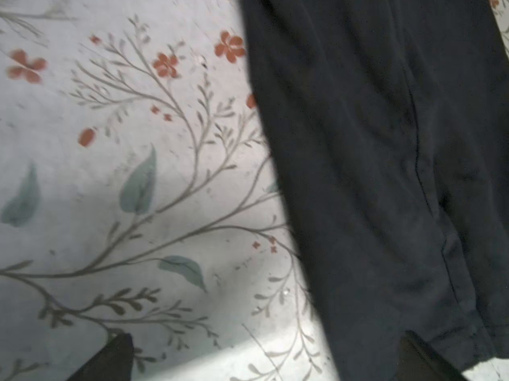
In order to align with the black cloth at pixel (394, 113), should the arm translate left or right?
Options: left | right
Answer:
right
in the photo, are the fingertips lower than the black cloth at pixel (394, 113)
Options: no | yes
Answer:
yes
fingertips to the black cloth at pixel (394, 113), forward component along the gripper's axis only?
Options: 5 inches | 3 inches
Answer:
5 inches
